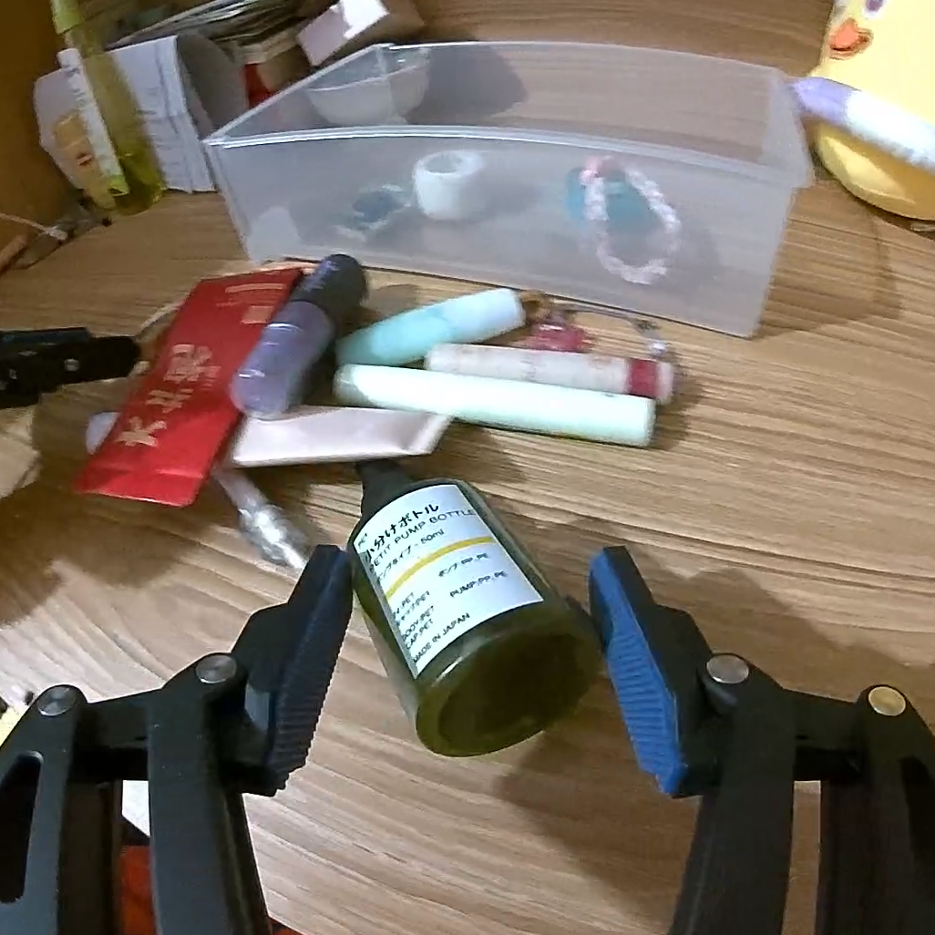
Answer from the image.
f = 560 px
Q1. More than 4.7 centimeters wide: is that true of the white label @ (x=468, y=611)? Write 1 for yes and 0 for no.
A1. 0

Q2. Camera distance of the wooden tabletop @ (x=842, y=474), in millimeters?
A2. approximately 155 millimeters

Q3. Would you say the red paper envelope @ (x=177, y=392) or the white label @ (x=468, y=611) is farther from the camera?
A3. the red paper envelope

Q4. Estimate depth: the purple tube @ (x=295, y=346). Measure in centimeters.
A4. approximately 19 centimeters

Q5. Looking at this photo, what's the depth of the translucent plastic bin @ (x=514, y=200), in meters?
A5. approximately 0.20 meters

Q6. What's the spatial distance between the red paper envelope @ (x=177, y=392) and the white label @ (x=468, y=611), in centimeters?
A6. approximately 15 centimeters

